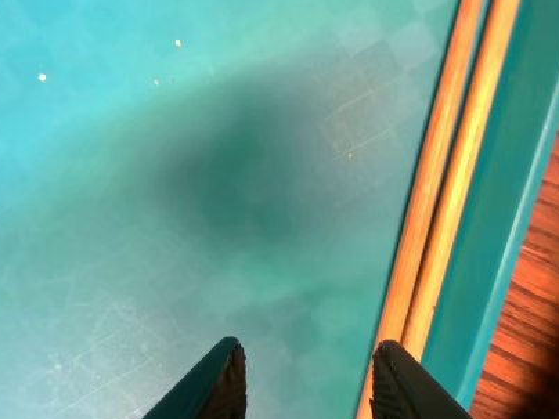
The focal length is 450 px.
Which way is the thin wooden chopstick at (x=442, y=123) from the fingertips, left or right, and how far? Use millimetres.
Right: 42 mm
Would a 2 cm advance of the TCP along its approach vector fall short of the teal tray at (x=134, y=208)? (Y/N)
Y
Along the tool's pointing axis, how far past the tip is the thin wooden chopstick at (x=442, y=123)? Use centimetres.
6.7 cm
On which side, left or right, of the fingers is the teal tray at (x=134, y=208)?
Left
